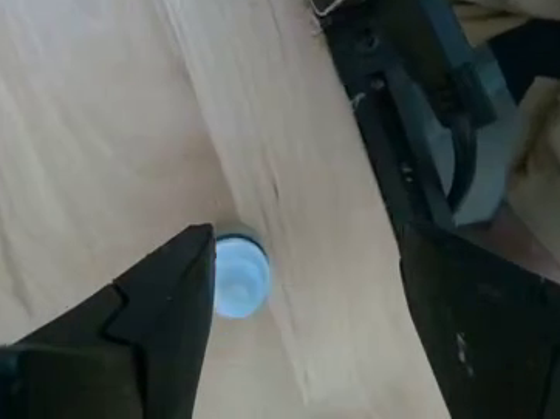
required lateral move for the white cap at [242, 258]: Left
